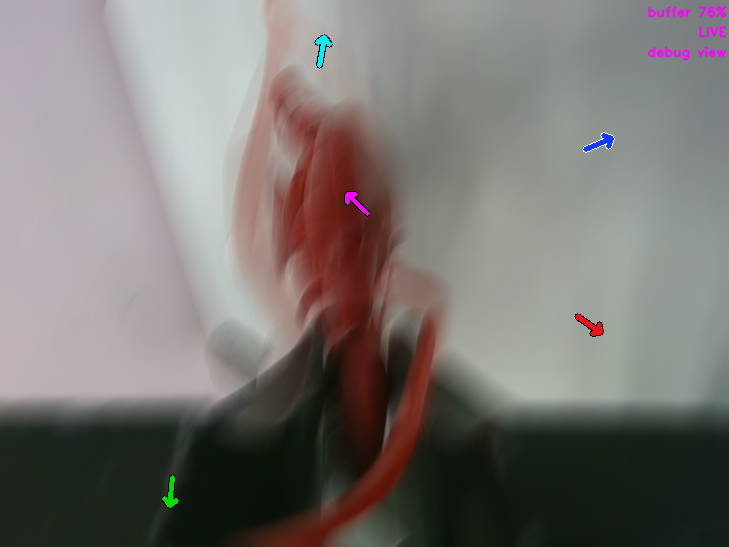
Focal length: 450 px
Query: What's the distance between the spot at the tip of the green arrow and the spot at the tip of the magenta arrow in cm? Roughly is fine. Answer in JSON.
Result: {"value_cm": 9}
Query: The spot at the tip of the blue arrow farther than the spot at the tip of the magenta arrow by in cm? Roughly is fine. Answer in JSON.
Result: {"value_cm": 9}
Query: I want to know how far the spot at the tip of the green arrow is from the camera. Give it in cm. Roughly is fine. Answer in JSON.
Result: {"value_cm": 3}
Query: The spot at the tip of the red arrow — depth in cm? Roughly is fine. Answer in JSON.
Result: {"value_cm": 24}
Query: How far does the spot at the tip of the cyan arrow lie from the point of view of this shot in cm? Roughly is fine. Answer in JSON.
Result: {"value_cm": 33}
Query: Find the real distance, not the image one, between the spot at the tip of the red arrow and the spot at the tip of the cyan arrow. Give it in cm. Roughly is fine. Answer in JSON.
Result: {"value_cm": 27}
